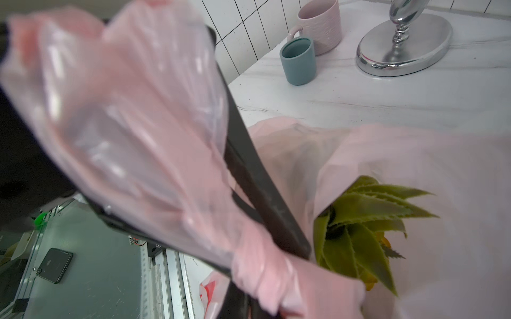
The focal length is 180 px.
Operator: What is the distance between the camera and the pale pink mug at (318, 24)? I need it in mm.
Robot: Approximately 410 millimeters.
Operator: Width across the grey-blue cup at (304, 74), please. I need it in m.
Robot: Approximately 0.074 meters.
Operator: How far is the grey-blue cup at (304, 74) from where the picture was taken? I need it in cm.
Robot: Approximately 41.5 centimeters.
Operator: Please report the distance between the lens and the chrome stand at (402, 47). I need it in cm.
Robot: Approximately 34.5 centimeters.
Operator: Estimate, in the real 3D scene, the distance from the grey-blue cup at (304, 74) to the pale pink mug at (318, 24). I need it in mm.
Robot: Approximately 109 millimeters.
